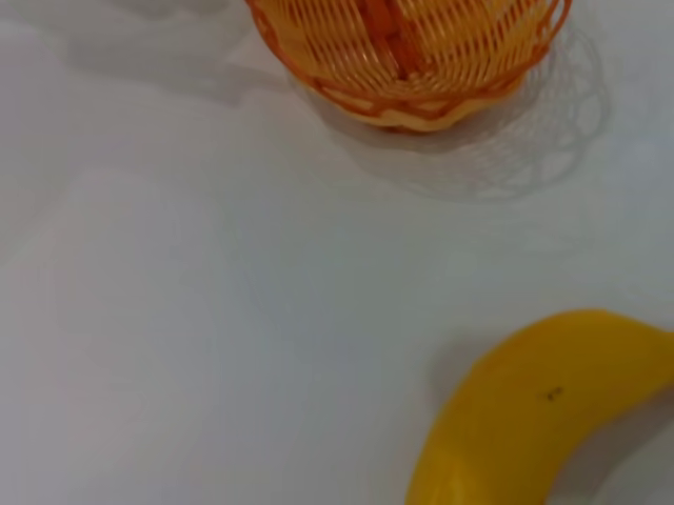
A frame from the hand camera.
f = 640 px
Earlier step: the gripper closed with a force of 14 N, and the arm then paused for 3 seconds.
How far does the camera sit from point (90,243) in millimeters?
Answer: approximately 248 millimetres
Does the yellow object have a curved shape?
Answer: Yes, the yellow object is curved.
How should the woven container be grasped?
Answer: Gently, by its rim.
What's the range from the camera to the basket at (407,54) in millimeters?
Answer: approximately 274 millimetres
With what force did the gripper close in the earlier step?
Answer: The gripper closed with a force of 14 N.
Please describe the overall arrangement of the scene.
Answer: An orange-brown woven basket is partly visible at the top of the view, and a yellow banana-shaped object lies at the lower right. Both rest on a pale surface, with much of the area on the left left empty.
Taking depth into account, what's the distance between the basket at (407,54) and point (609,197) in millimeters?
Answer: approximately 102 millimetres
